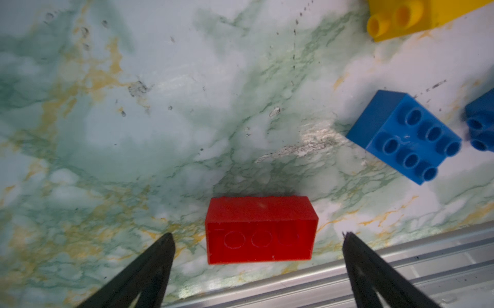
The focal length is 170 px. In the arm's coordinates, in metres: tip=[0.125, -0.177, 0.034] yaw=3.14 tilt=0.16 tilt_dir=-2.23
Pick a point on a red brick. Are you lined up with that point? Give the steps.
Red brick: at (260, 230)
Where the gripper would land: (254, 230)
Error right in the picture: about 0.003 m
Error up in the picture: about 0.000 m
Picture right, in the arm's axes = (cos(yaw), sin(yaw)) = (cos(3.14), sin(3.14)) = (-1.000, 0.002)
Picture up, in the arm's axes = (-sin(yaw), cos(yaw)) = (-0.002, -1.000)
Move = error right * picture right + error up * picture up = 0.003 * (-1.000, 0.002) + 0.000 * (-0.002, -1.000) = (-0.003, 0.000) m
New position = tip + move = (0.125, -0.177) + (-0.003, 0.000) = (0.122, -0.177) m
Distance to move = sqrt((-0.003)^2 + 0.000^2) = 0.003 m
Lined up (within 0.02 m)? 0.003 < 0.02, so yes
